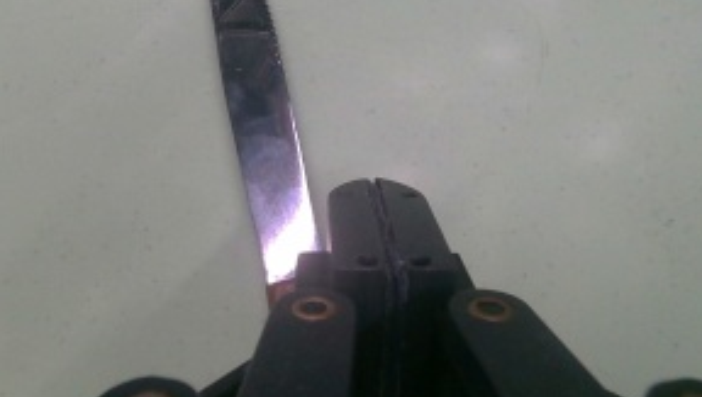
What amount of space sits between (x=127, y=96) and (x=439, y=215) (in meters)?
0.081

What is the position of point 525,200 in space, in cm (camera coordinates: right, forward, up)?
(4.0, 12.6, -0.1)

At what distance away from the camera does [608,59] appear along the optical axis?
0.143 meters

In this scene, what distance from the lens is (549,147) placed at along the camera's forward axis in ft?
0.433

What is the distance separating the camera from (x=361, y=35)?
14.0 cm

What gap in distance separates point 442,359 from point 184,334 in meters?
0.059

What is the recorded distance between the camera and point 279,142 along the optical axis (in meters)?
0.125

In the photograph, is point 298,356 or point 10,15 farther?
point 10,15

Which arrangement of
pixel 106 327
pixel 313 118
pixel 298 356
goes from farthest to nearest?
1. pixel 313 118
2. pixel 106 327
3. pixel 298 356

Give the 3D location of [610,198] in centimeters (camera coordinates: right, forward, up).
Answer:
(6.1, 12.9, 0.0)

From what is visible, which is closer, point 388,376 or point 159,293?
point 388,376

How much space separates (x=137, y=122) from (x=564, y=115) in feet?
0.347

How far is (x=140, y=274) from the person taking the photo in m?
0.113

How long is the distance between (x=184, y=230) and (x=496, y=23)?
9.8cm

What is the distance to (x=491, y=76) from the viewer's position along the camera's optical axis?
138 millimetres

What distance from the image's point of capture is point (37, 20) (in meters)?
0.134

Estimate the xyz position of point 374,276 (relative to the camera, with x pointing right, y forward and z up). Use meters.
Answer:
(0.003, 0.076, -0.011)

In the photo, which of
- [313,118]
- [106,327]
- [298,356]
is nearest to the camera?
[298,356]

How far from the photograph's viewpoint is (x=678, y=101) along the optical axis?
140mm

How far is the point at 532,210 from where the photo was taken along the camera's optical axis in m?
0.126

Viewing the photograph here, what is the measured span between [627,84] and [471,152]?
0.047 meters

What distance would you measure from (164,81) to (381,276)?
0.085 meters

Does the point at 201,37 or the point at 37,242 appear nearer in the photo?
the point at 37,242
